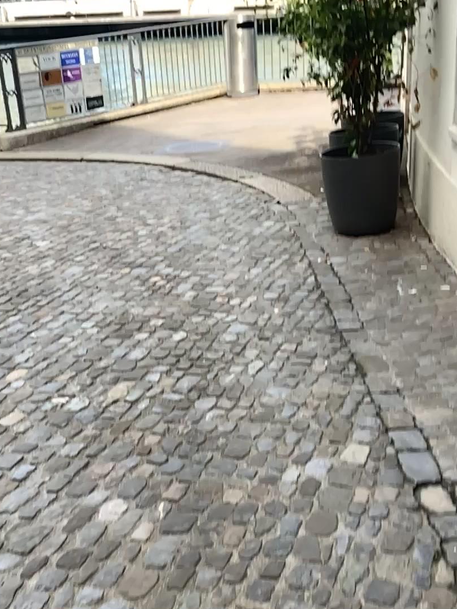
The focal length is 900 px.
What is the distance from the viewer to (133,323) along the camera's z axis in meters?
4.38

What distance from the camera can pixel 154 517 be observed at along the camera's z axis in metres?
2.71

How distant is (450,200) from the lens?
493 cm

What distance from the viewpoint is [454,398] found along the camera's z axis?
341 cm

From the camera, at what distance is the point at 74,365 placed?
12.8ft

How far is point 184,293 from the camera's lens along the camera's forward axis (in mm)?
4794

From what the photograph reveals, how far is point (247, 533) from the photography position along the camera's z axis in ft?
8.56

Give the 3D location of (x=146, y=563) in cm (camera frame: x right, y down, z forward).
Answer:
(-23, 73, 249)

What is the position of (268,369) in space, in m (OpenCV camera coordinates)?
(0.17, 0.28, 3.78)

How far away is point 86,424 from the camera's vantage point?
11.0 ft

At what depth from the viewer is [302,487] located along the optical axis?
9.35 feet

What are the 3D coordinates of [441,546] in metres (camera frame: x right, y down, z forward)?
(0.60, 0.68, 2.50)
